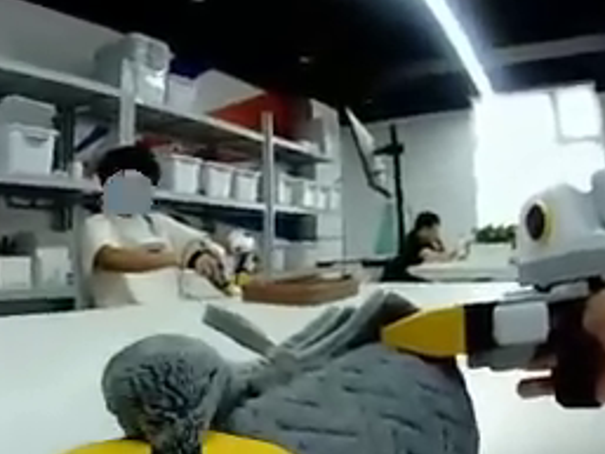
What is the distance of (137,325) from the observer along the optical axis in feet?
2.367

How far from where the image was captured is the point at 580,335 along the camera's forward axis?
256 mm

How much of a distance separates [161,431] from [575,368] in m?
0.254

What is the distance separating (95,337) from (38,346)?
9.8 centimetres

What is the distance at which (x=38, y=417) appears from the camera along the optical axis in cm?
33.2

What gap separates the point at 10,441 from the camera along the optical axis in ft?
0.927

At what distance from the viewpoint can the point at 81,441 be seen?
31.0cm

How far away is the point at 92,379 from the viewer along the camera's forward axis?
17.66 inches

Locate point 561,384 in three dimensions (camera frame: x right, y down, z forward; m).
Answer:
(0.163, 0.092, 0.263)

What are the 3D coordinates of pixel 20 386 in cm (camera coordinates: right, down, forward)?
(-25.1, 15.2, 38.7)

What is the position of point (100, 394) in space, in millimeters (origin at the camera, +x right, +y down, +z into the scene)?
(-179, 156, 412)

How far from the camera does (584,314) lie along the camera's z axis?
25.5cm

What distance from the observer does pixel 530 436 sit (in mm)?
392

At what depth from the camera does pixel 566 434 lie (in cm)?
39.2
